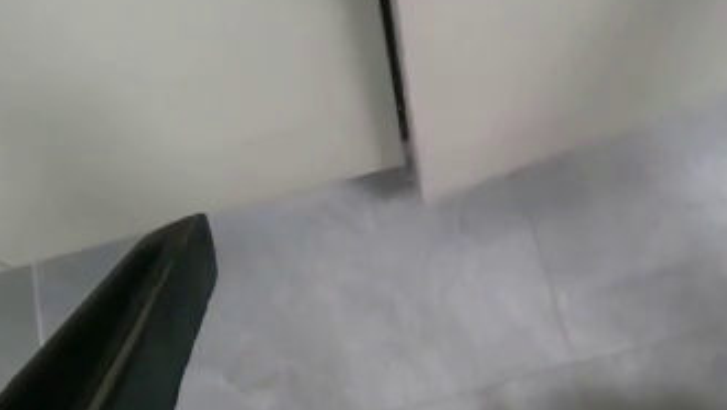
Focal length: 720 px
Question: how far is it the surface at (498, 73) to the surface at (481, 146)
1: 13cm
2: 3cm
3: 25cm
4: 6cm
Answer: 1

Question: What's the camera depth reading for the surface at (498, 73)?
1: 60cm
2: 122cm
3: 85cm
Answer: 1

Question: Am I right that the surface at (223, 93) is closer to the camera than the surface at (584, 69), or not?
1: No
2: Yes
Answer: 2

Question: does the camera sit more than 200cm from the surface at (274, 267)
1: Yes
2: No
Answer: 2

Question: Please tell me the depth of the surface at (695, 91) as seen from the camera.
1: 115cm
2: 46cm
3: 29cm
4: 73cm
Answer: 4

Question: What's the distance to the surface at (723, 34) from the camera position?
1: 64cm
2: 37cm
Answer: 1

